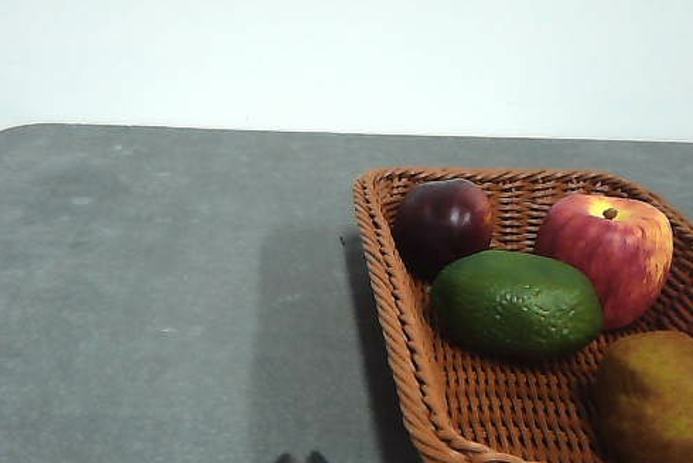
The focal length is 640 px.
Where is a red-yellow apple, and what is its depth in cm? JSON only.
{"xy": [603, 254], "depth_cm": 33.4}
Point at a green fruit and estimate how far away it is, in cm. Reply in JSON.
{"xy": [516, 303], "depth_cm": 31.0}
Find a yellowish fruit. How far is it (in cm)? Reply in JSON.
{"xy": [666, 399], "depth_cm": 25.2}
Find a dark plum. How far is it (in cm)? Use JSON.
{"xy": [443, 223], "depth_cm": 37.8}
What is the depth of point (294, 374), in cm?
33.8
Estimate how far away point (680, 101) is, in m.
0.71
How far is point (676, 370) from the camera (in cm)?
25.9
